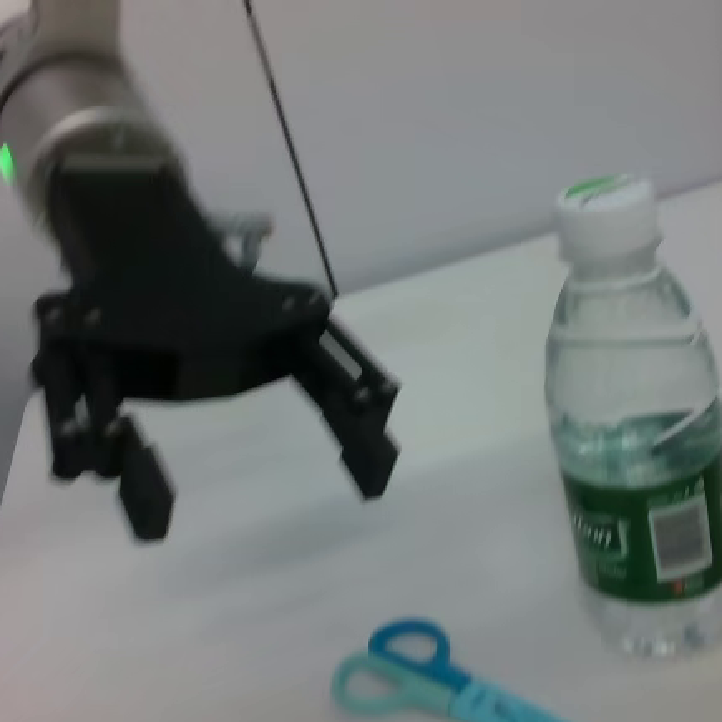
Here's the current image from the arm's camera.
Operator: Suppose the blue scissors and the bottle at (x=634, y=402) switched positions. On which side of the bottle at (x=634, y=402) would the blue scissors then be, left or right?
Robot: right
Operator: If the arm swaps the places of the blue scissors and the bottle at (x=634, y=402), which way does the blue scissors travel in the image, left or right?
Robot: right
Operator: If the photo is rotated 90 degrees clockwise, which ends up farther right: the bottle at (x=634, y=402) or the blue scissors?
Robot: the bottle
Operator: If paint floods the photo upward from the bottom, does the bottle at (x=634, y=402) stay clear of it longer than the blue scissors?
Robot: yes
